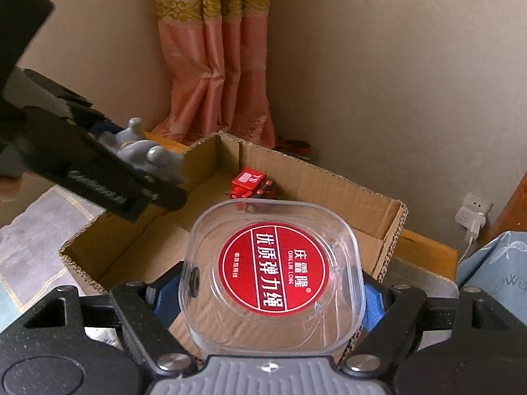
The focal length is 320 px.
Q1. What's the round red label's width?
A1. 0.040 m.

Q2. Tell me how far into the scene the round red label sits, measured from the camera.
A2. 0.115 m.

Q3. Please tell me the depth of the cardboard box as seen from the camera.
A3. 0.310 m.

